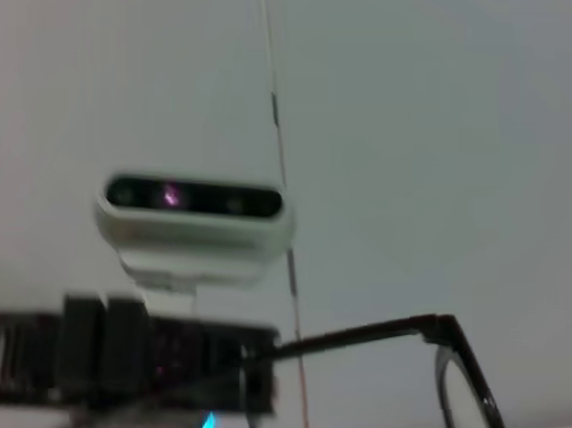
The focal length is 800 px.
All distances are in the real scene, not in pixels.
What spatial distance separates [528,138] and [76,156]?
1.491ft

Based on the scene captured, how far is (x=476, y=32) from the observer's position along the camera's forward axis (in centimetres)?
79.2

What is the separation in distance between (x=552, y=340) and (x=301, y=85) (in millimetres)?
382

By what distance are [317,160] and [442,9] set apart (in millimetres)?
195

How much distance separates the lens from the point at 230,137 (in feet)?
2.64

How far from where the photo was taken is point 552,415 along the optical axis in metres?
0.87

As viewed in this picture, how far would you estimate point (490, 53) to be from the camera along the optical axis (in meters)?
0.80

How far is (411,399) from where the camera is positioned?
848 mm

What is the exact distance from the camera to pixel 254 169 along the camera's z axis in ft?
2.66

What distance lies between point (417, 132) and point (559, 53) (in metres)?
0.16

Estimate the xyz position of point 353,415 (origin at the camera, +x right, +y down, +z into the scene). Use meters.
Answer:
(0.070, 0.209, 0.846)

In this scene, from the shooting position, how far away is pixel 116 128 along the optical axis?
0.80 m

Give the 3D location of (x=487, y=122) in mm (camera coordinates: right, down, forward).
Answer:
(206, -93, 812)

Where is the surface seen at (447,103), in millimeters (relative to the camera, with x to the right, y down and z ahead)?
(164, -113, 806)

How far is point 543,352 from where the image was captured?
2.815 feet

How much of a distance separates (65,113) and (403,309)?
39.4 centimetres

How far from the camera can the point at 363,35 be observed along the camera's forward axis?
78.9 centimetres

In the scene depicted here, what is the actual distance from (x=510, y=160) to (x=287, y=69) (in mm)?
248
